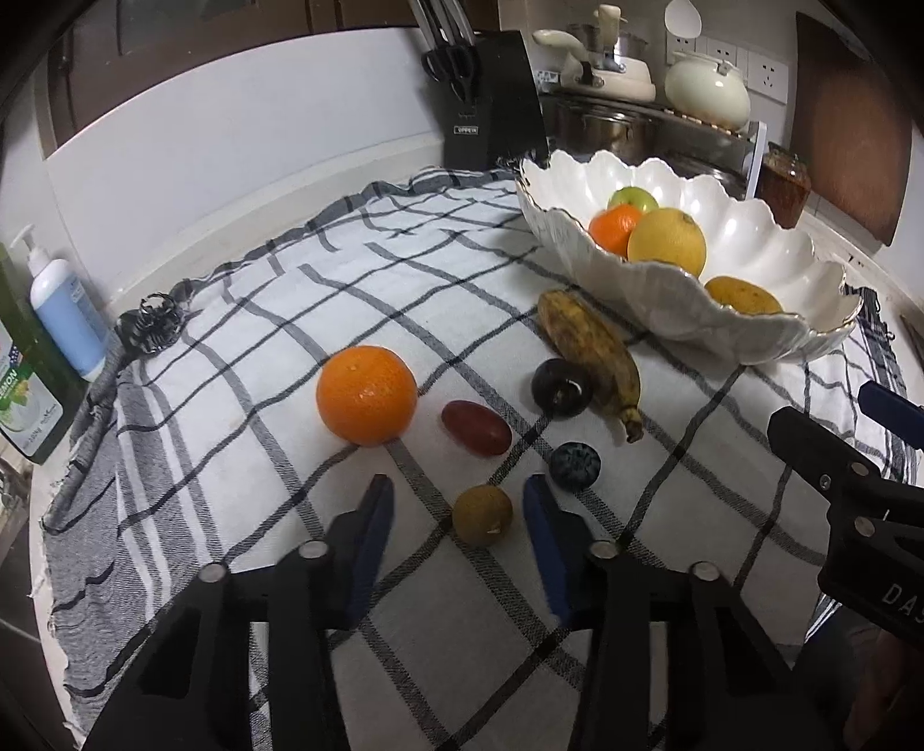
Since the red grape won't move, the green fruit located at (633, 198) must go to the left in the image to meet it.
Compared with the small brown longan, the yellow citrus sits to the right in the photo.
toward the yellow citrus, the camera-relative depth direction for the knife block located at (491, 99): closer
If the robot picked up the knife block located at (491, 99), it would carry it to the yellow citrus by moving it to the right in the frame.
toward the knife block located at (491, 99), the camera-relative depth direction for the dark plum: farther
The vertical direction in the picture that takes the blueberry to the yellow citrus is up.
